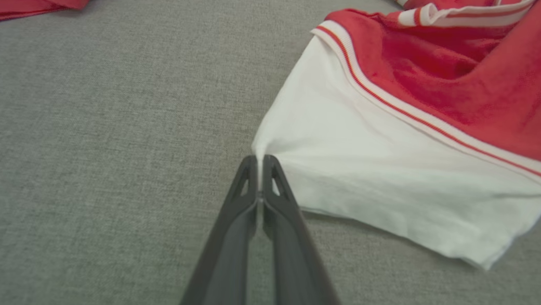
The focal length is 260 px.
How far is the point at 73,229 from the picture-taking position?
0.10 metres

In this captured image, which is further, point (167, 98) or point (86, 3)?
point (86, 3)

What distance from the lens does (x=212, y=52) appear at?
17.0 cm

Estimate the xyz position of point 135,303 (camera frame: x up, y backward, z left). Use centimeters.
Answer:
(-5.7, -9.1, 5.0)

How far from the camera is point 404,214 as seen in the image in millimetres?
124

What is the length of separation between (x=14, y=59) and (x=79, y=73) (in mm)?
48

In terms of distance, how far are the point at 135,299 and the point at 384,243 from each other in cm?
10.8

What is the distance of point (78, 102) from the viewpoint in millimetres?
131

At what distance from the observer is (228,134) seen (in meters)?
0.13

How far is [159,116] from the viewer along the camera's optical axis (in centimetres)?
13.4

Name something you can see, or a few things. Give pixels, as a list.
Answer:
- garment (388, 179)

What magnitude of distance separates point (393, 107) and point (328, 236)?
3.80 inches

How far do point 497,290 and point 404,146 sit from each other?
0.254 ft

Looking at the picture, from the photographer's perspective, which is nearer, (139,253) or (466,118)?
(139,253)

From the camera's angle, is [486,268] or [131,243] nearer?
[131,243]

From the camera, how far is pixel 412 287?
0.11 meters

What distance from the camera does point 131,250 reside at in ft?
0.32

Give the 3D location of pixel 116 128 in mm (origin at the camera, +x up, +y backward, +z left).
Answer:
(13, -126, 80)
